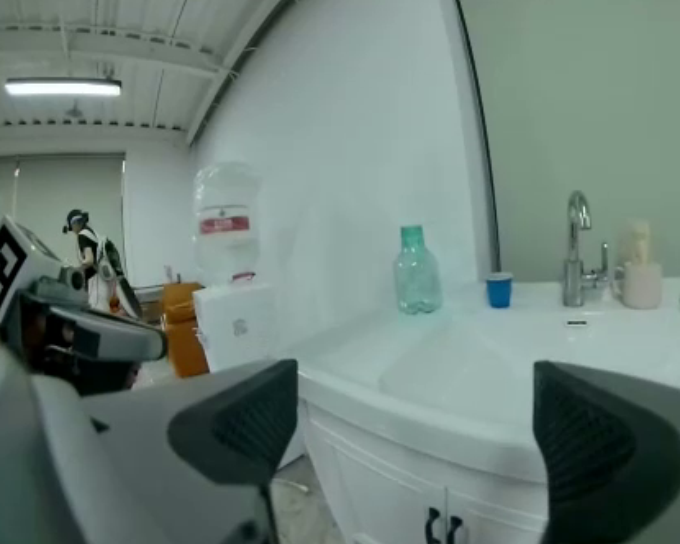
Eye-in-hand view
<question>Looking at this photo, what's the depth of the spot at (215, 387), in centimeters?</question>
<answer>about 7.0cm</answer>
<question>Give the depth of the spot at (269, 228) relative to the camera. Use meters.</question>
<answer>about 1.591m</answer>
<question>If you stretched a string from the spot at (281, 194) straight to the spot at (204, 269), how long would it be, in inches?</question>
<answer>about 26.1in</answer>
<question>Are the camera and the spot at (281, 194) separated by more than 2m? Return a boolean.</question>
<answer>false</answer>
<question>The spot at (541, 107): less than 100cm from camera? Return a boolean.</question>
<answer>true</answer>
